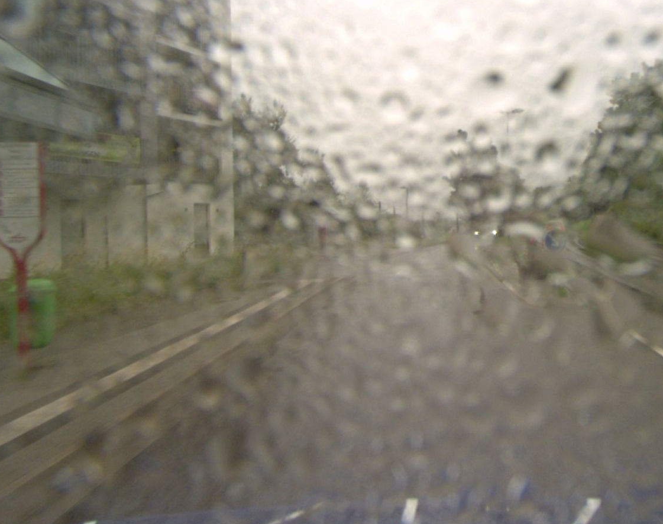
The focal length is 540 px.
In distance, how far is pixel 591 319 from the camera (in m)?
8.29

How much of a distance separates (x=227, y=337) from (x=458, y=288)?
7110 mm

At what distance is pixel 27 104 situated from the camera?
4116 millimetres

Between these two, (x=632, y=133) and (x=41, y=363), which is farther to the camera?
(x=632, y=133)

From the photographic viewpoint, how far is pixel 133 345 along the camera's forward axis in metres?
8.27

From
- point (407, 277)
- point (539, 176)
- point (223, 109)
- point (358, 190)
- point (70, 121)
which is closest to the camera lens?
point (70, 121)

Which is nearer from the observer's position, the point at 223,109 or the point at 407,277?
the point at 407,277

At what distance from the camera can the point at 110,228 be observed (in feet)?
69.6

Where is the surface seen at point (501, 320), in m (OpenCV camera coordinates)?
(2.83, 0.96, 8.58)

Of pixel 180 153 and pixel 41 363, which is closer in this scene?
pixel 41 363

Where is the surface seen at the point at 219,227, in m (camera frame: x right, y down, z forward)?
(-4.79, -1.60, 25.23)

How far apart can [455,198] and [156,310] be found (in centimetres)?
4621

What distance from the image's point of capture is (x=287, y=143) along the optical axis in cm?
3795

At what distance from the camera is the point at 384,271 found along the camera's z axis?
18.8m

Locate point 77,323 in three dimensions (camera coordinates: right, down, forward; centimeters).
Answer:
(-417, 101, 999)

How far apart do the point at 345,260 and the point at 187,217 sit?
6976 mm

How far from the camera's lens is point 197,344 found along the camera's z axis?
7808 millimetres

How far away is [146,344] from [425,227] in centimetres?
7154

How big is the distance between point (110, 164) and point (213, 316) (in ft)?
35.4

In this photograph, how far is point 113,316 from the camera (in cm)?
1116

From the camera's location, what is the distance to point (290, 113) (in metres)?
39.3

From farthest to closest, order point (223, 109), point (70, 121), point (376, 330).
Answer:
point (223, 109), point (376, 330), point (70, 121)

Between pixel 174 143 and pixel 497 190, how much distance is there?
36112mm
